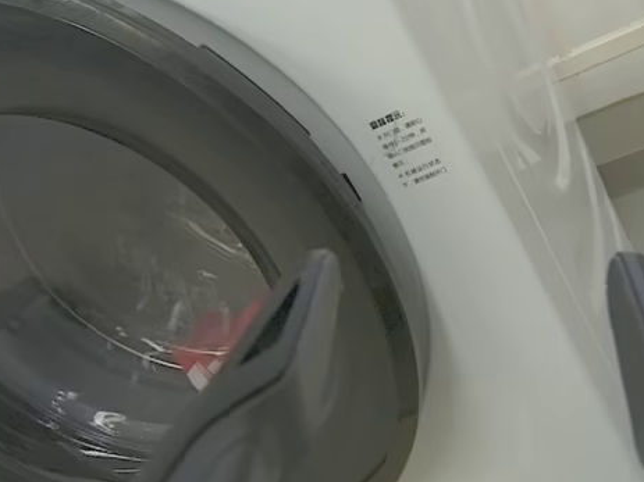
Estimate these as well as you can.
<question>what is distance of the small dark notch at (348, 190) to the camera</question>
<answer>Roughly 14.9 inches</answer>
<question>In terms of distance to the camera, which is greater: the surface at (583, 329) or the surface at (409, 27)?</question>
<answer>The surface at (583, 329)</answer>
<question>Estimate the distance between the camera and the surface at (267, 179).</question>
<answer>Roughly 15.0 inches</answer>
<question>For this image, is the surface at (395, 77) less than 21 inches away from the camera? (yes/no)</question>
<answer>Yes</answer>
<question>From this vantage point, how far off is the surface at (583, 277)?</question>
<answer>Roughly 20.3 inches</answer>
<question>What depth does the camera see the surface at (92, 225) at?</question>
<answer>Roughly 24.5 inches</answer>
